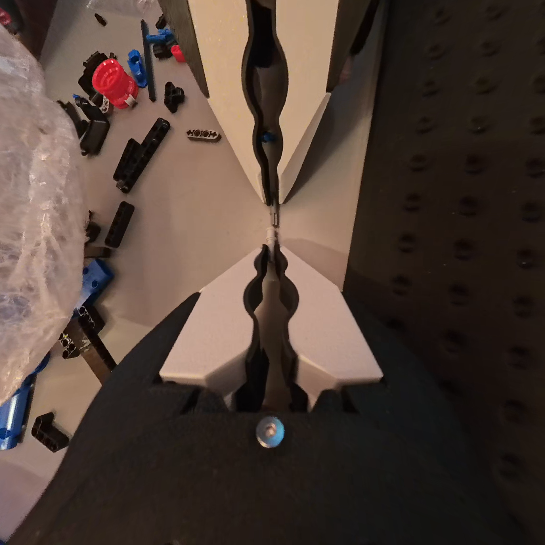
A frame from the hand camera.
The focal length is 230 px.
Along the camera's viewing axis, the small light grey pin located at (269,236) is 150 mm out.
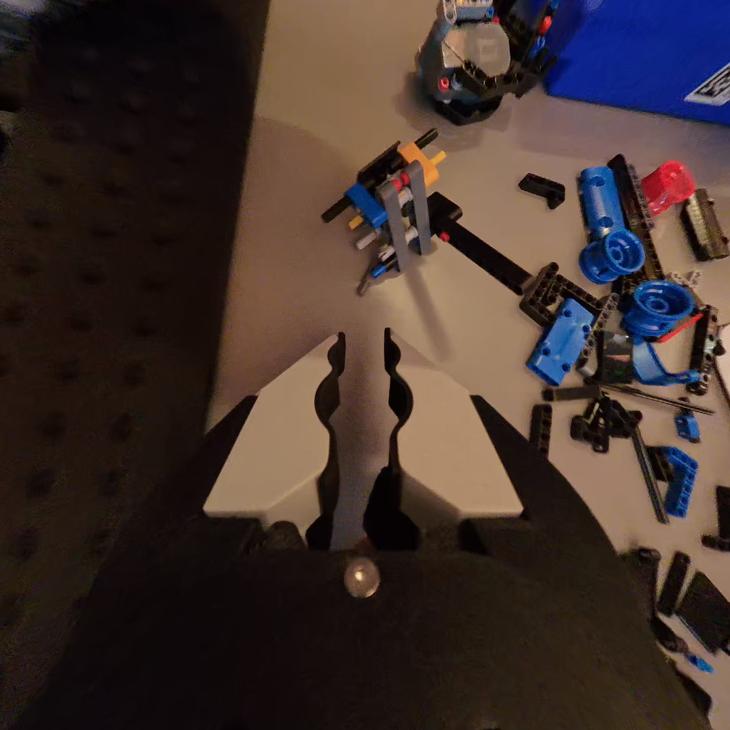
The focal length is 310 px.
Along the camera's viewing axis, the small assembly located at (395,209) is 148 mm out.
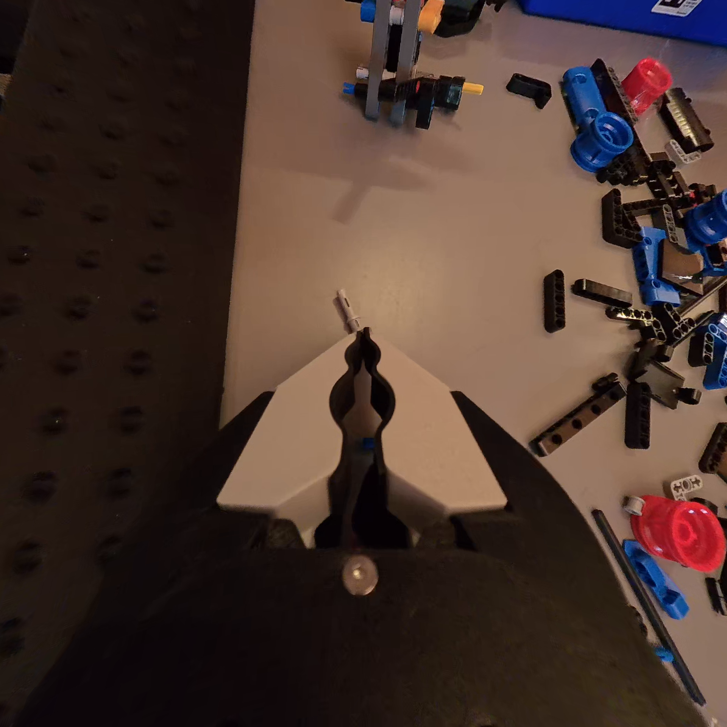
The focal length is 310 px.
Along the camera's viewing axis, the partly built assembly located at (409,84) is 154 mm out.
